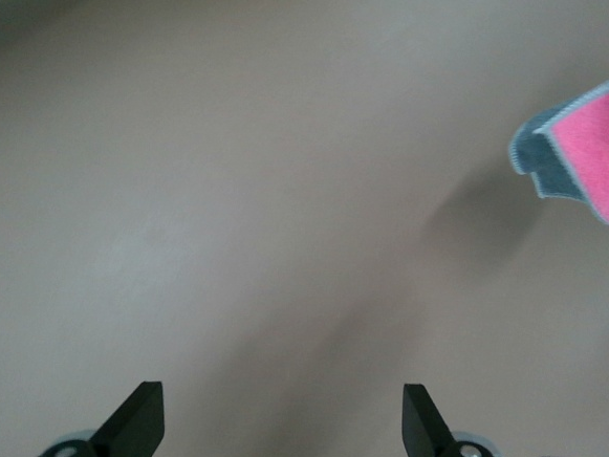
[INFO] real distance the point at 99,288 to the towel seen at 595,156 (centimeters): 43.8
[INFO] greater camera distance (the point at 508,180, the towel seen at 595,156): point at 508,180
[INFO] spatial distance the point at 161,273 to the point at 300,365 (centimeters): 17.5
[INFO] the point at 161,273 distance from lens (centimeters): 41.5
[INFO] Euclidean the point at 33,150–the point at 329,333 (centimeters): 35.8
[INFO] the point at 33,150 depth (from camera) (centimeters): 40.5
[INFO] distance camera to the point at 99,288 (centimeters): 39.7
